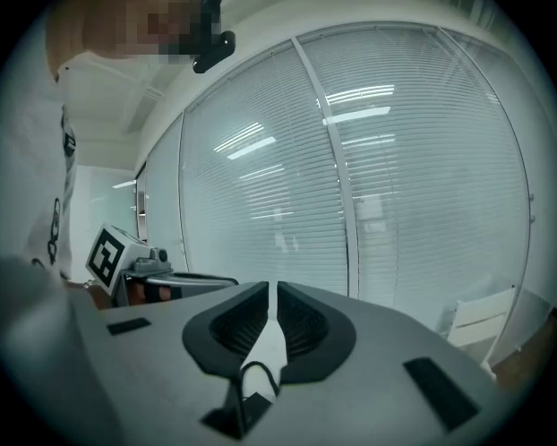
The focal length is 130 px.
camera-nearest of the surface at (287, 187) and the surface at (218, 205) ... surface at (287, 187)
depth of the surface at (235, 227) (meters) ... 0.687
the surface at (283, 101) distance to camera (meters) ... 0.527
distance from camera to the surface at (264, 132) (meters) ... 0.579
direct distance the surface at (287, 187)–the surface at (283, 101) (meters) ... 0.448
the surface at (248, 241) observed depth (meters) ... 0.656
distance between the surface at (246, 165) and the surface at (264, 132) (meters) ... 0.182
